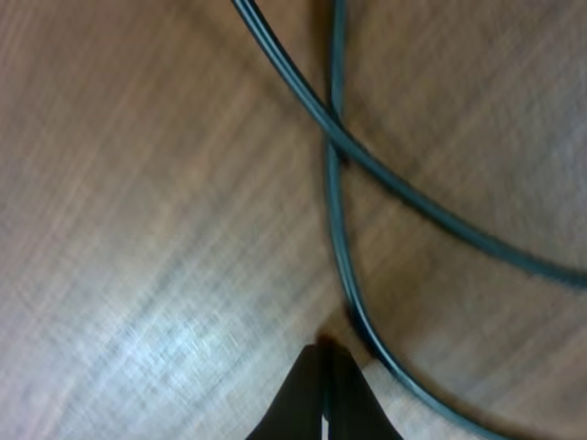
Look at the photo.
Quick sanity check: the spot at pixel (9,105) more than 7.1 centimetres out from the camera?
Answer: Yes
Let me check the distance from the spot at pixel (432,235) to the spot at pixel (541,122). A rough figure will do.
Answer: Best guess: 3 centimetres.
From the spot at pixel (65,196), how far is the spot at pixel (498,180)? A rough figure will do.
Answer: 11 centimetres
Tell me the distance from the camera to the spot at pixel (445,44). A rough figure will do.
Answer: Close to 8 centimetres.
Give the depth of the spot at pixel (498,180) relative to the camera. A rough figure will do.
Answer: The depth is 8 centimetres.
